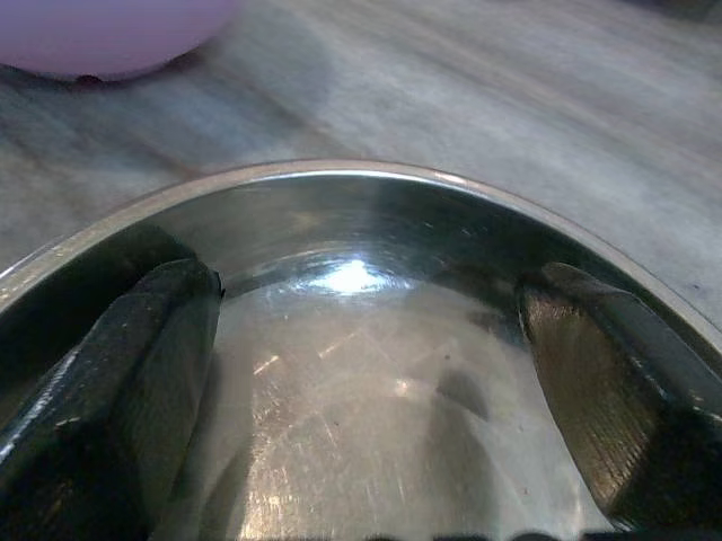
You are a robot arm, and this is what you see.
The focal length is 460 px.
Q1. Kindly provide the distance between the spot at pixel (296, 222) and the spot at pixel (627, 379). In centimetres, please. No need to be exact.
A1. about 8 cm

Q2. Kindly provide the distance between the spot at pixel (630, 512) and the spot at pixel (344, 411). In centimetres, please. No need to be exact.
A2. about 6 cm

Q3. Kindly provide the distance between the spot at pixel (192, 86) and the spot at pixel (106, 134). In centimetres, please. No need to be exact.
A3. about 4 cm

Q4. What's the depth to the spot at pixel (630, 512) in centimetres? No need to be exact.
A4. about 6 cm

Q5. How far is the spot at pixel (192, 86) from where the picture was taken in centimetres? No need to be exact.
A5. about 16 cm

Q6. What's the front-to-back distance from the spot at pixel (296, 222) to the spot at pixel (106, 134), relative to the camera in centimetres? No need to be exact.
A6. about 3 cm

